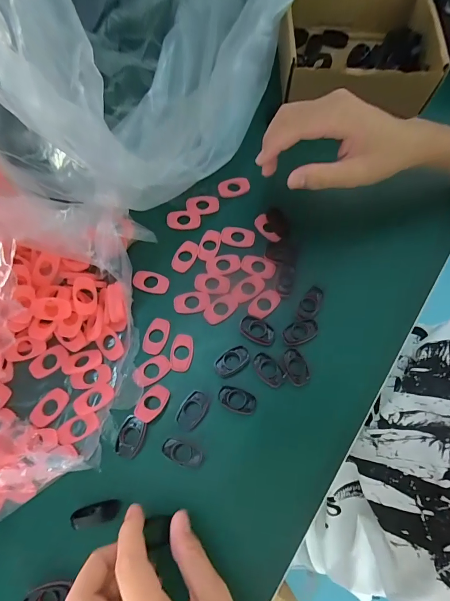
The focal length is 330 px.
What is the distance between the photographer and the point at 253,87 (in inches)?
15.76

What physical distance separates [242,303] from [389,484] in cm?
24.6

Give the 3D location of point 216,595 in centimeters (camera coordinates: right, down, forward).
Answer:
(-0.5, 17.1, 17.8)

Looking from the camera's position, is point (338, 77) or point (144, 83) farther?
point (144, 83)

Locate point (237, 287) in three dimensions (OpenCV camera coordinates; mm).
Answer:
(12, -11, 317)

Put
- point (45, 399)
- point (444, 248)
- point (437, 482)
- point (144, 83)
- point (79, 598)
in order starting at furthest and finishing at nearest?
1. point (144, 83)
2. point (444, 248)
3. point (437, 482)
4. point (45, 399)
5. point (79, 598)

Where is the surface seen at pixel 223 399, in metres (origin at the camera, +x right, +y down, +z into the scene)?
(-0.001, 0.082, 0.269)

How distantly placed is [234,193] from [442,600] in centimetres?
40.6

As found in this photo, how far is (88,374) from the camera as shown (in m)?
0.281

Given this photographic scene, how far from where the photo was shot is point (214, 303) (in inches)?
12.25

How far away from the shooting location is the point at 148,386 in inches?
10.89

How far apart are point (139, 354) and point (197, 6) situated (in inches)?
15.95

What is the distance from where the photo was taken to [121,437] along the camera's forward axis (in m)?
0.257

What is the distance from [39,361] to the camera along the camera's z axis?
0.286 meters

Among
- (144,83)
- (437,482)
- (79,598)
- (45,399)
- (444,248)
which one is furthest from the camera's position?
(144,83)

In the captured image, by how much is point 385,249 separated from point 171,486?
314 millimetres

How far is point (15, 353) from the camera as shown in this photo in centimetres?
28.6

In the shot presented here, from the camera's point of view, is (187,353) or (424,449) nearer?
(187,353)

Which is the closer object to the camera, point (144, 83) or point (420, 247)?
point (420, 247)

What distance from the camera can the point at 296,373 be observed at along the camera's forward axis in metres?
0.282

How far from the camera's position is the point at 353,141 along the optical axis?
0.272 metres

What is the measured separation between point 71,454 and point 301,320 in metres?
0.219

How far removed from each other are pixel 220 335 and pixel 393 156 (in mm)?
207
